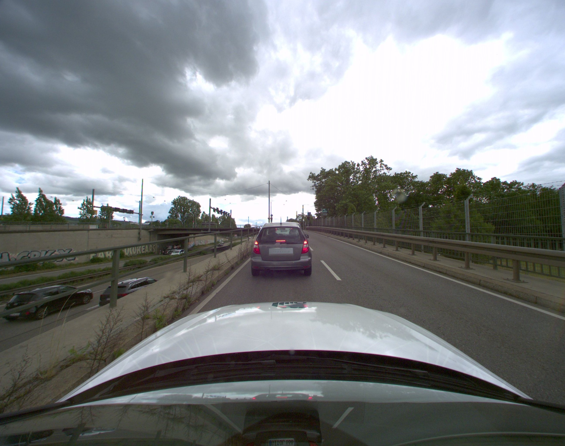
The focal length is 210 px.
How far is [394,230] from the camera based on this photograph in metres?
11.9

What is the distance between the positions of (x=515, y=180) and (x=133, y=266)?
86.3 meters

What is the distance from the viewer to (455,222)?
996cm

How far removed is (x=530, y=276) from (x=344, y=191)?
3200 centimetres

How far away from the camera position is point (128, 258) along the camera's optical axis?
44.3 meters

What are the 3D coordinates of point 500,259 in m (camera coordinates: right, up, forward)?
(5.97, -1.06, 5.90)

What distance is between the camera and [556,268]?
4.68 m

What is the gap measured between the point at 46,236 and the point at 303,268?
42.4 m

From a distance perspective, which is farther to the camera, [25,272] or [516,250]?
[25,272]

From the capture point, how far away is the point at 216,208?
6016cm

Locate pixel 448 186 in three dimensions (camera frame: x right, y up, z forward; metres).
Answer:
(42.55, 9.14, 55.60)

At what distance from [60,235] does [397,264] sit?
45.6 m

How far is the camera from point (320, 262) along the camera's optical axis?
811cm

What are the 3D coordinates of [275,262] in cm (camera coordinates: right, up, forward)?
(-30, -108, 569)

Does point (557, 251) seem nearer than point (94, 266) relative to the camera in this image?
Yes

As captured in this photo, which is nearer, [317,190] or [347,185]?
[347,185]

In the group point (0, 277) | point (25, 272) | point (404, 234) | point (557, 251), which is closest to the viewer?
point (557, 251)

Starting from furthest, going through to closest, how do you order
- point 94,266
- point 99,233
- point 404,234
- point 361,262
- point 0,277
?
point 99,233 → point 94,266 → point 0,277 → point 404,234 → point 361,262

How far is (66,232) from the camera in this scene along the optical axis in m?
33.1

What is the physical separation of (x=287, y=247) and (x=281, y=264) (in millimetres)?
477

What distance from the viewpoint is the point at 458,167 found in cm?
6000

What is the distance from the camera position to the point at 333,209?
3666cm

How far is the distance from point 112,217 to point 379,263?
6714 centimetres
